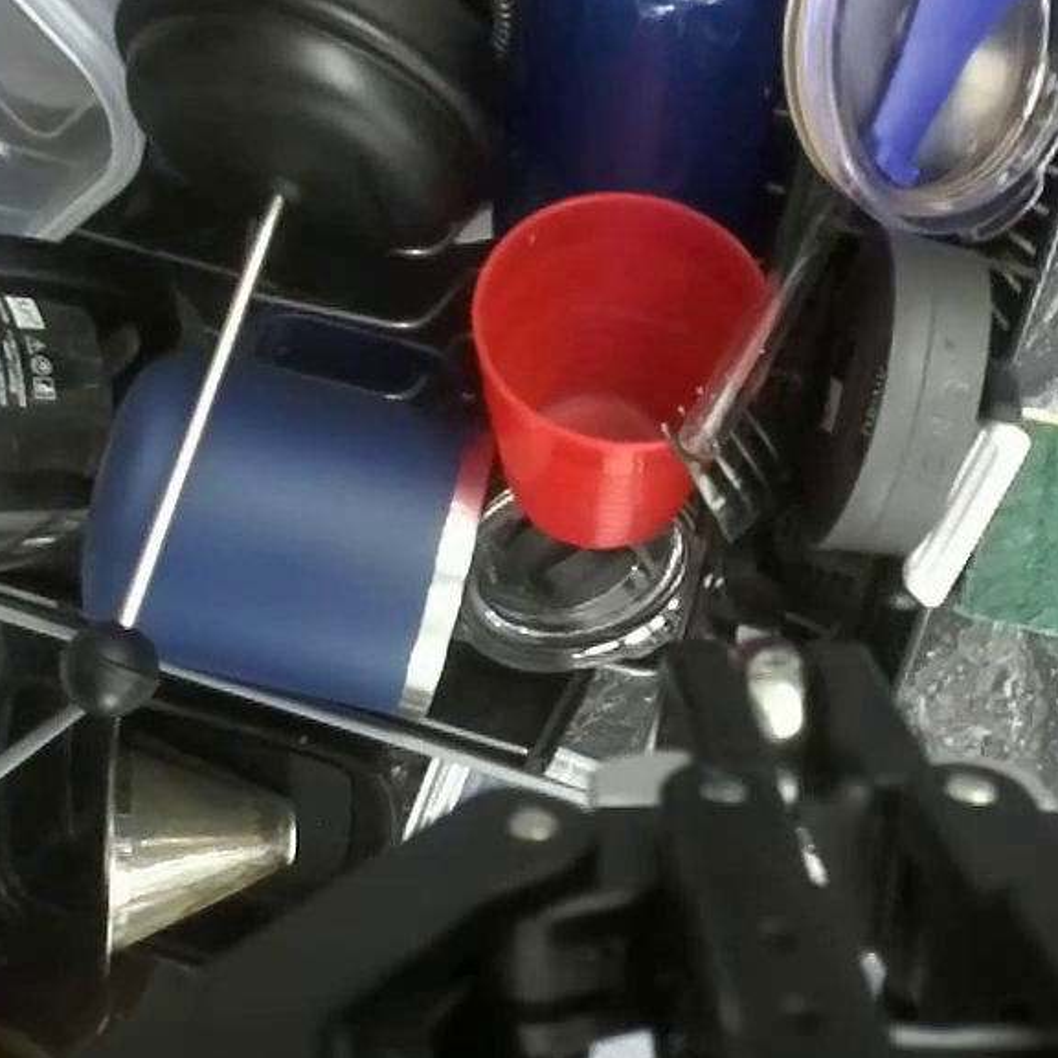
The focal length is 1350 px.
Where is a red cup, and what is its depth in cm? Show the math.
Location: (621, 283)
Edges: (533, 524), (653, 198)
Apparent size = sqrt((653 - 533)^2 + (524 - 198)^2) = 347 px
True size ≈ 9.6 cm
Distance from the camera = focal length * true size / apparent size = 1350 * 9.6 / 347 = 37.3 cm
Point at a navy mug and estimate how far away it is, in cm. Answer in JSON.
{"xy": [303, 599], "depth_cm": 37.0}
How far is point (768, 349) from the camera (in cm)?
33.7
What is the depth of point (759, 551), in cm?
37.0
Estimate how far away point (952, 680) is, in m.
0.538
